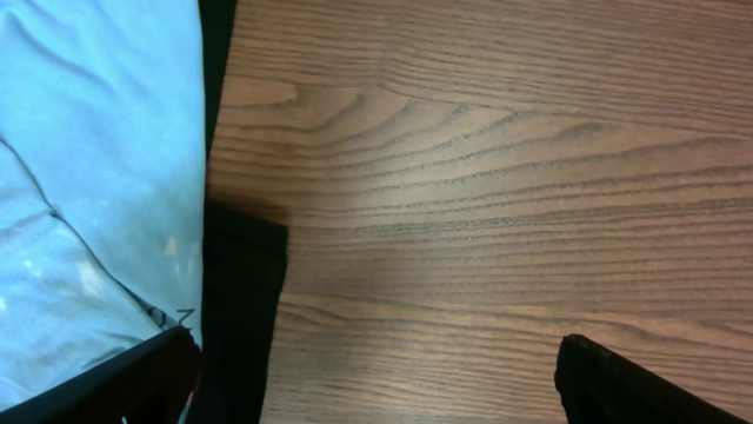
the light blue garment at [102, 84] lateral side vs the fingertips:
Left.
forward TCP travel left to the light blue garment:
14 cm.
